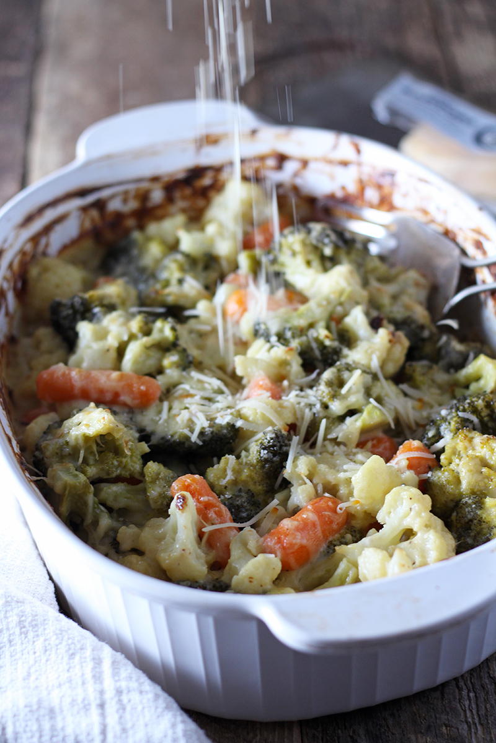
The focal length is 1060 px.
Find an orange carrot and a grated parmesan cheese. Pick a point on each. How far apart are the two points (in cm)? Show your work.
Orange carrot: at (96, 386), depth ≈ 42.2 cm
Grated parmesan cheese: at (246, 522), depth ≈ 38.3 cm
Gap in the image plane ≈ 7.7 cm
Depth gap = 42.2 - 38.3 = 3.9 cm
Straight-line distance = √(gap in the image plane² + depth gap²) = √(7.7² + 3.9²) = 8.6 cm
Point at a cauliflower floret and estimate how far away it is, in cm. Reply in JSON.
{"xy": [400, 527], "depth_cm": 37.1}
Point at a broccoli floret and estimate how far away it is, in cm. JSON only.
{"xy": [92, 446], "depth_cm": 39.3}
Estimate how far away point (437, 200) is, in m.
0.50
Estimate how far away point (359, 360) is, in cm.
43.4
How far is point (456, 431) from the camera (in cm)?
40.2
